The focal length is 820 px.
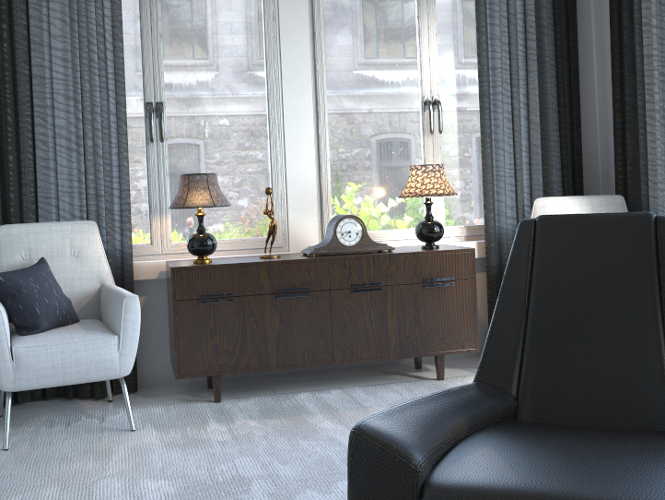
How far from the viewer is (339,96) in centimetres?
414

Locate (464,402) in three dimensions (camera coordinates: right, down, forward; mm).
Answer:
(300, 346, 1901)

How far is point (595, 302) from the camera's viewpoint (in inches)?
78.3

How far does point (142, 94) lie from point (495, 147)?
180cm

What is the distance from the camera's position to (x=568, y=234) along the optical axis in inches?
81.3

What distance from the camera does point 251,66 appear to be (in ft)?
13.2

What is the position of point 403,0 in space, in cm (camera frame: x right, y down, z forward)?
(37, -129, 420)

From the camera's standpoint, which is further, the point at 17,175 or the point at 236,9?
the point at 236,9

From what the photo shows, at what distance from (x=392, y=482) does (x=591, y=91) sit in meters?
3.43

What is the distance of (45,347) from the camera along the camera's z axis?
10.0ft

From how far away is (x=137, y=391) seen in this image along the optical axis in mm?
3863

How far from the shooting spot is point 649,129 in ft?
13.1

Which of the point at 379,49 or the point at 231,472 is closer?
the point at 231,472

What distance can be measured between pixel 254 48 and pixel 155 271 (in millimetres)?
1208

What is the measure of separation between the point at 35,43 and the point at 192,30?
0.75 meters

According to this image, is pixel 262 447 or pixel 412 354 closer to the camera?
pixel 262 447

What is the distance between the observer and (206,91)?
13.0 feet

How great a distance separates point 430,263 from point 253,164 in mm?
1011

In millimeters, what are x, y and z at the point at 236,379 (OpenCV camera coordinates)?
(-475, 636, 4040)

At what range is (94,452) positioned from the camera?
9.68 ft

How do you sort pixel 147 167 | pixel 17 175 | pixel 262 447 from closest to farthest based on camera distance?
pixel 262 447
pixel 17 175
pixel 147 167

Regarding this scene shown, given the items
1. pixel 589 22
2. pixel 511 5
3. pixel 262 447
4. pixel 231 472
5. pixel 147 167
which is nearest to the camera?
pixel 231 472

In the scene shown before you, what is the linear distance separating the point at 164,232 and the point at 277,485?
1.73 metres
